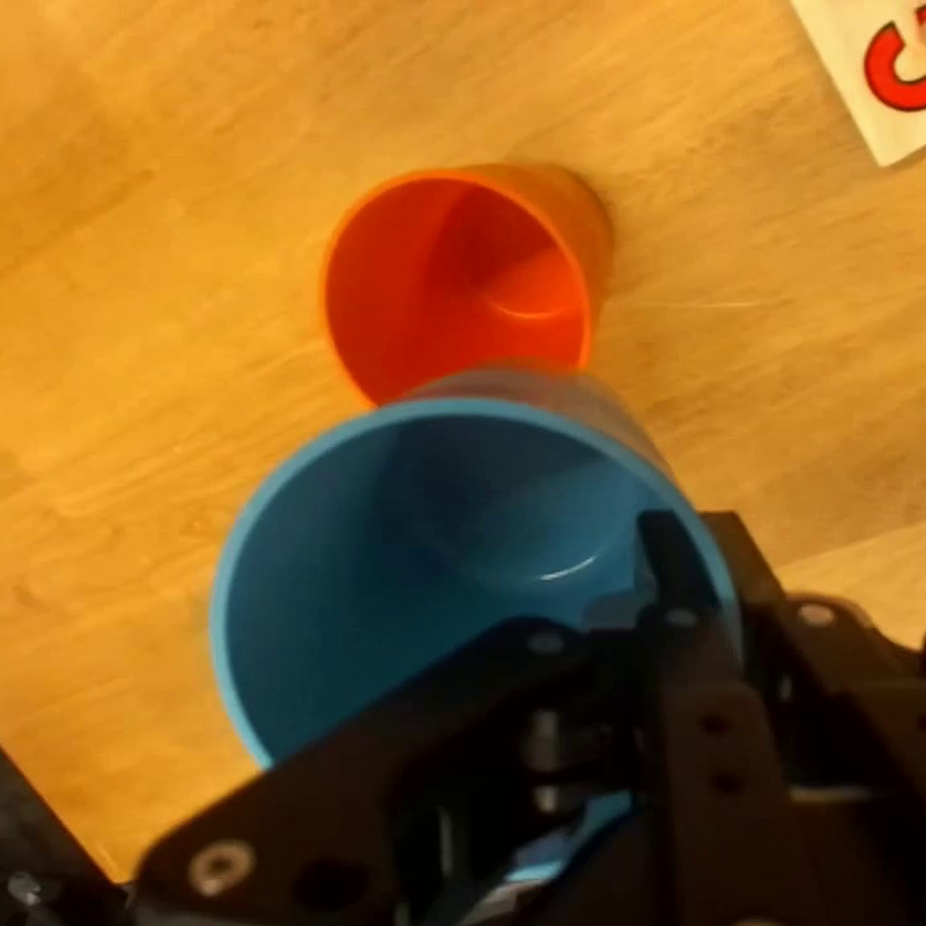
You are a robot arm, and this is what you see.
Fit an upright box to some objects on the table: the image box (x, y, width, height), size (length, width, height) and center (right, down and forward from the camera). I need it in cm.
1. orange plastic cup: [323, 164, 289, 239], [7.7, 7.2, 8.4], [0.8, -5.8, 29.5] cm

